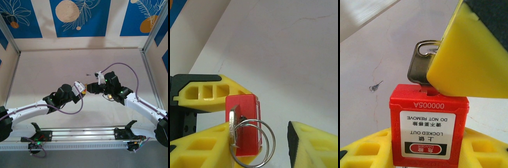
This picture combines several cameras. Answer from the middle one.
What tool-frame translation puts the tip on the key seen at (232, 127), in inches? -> 0.6 to the left; 0.5 up; 0.4 back
